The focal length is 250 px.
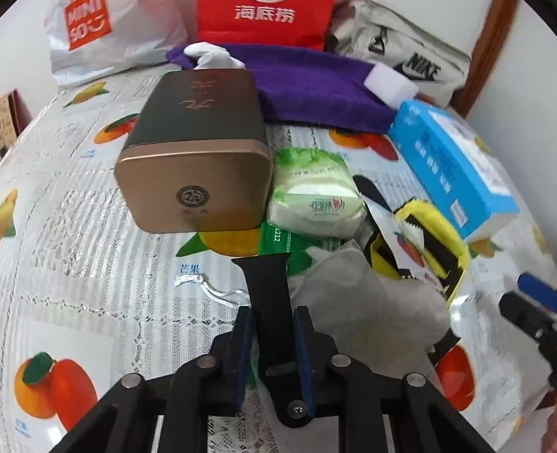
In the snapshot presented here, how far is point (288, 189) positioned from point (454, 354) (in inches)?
6.46

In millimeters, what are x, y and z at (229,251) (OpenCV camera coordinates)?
(-29, 15, 146)

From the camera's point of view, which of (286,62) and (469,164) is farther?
(286,62)

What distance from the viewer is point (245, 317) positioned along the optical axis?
4.12 inches

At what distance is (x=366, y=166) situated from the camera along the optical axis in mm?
221

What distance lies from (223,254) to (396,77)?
333 millimetres

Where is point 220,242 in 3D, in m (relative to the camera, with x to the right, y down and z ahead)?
(-0.035, 0.009, 0.149)

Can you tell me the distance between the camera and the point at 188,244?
5.67 inches

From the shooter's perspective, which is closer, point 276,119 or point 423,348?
point 423,348

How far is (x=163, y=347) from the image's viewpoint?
4.15 inches

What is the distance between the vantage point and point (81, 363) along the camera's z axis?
8.6 cm

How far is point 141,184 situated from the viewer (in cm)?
11.0

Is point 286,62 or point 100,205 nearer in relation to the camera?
point 100,205

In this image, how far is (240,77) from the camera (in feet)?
0.525

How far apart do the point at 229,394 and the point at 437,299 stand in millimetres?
93

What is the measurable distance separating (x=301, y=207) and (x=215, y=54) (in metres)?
0.201

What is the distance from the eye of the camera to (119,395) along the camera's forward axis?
0.168ft

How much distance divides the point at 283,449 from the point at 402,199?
0.695ft

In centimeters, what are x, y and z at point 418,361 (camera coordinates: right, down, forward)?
(7.0, 6.4, 9.4)

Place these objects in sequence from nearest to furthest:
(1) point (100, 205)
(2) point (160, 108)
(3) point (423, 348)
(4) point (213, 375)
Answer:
(4) point (213, 375) < (3) point (423, 348) < (2) point (160, 108) < (1) point (100, 205)

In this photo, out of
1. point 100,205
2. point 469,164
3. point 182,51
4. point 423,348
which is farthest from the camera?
point 182,51

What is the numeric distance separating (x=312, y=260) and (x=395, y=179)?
148 millimetres

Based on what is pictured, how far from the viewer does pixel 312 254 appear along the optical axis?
5.13 inches
